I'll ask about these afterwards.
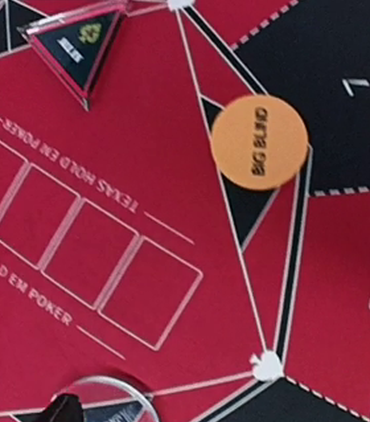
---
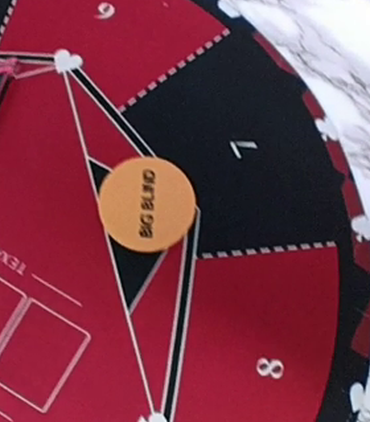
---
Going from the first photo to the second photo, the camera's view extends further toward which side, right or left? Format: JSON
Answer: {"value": "right"}
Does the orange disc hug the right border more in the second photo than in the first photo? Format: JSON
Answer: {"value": "no"}
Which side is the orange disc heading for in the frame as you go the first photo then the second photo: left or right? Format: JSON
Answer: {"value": "left"}
